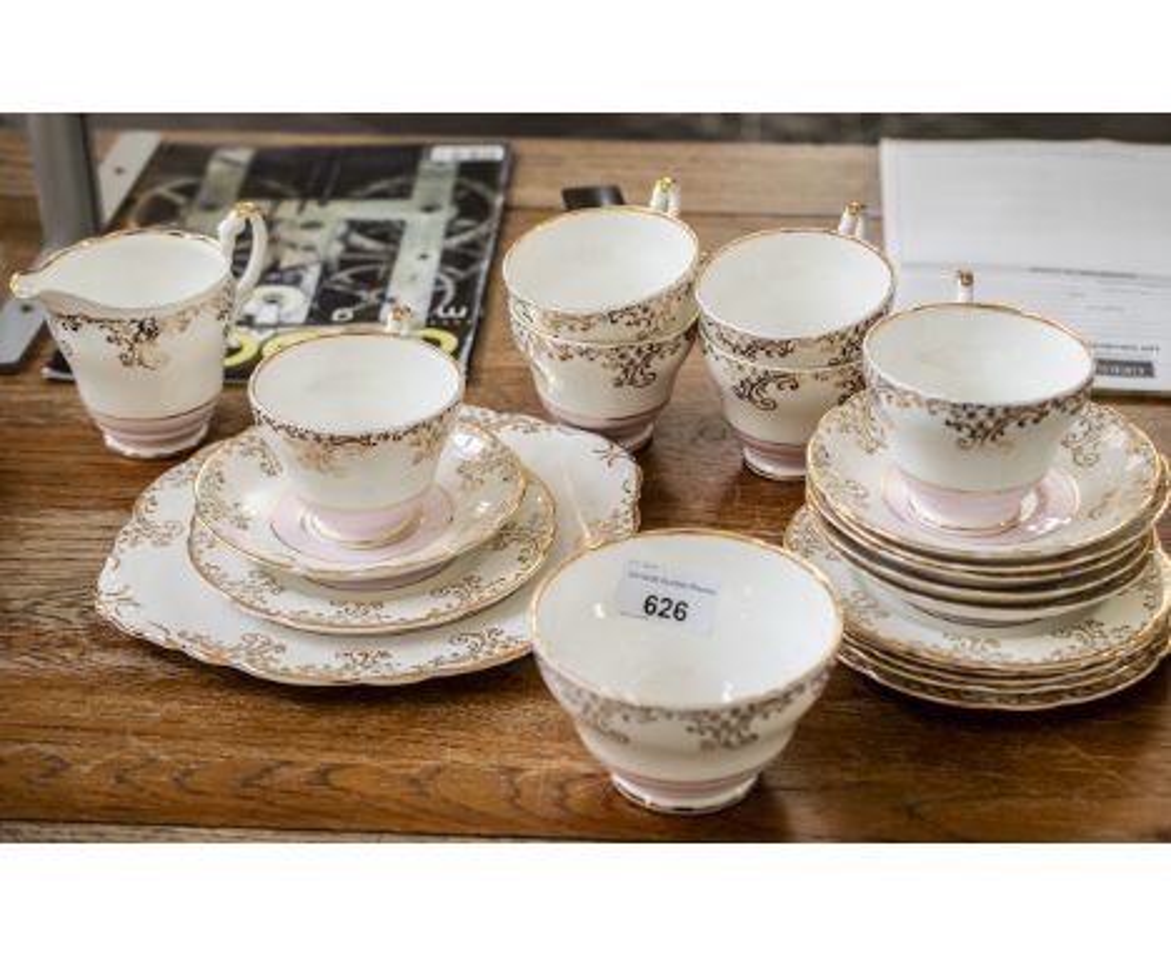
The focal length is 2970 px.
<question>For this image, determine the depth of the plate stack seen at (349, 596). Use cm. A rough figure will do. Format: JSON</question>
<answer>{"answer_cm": 119}</answer>
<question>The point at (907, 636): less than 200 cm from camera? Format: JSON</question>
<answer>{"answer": true}</answer>
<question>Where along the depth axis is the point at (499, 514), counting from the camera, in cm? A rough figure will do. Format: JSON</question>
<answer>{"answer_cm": 121}</answer>
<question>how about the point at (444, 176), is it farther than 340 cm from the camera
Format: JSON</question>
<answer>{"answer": false}</answer>
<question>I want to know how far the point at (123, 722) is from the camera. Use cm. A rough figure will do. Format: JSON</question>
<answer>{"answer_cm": 116}</answer>
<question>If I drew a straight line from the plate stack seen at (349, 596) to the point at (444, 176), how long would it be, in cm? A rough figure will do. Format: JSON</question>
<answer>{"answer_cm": 45}</answer>
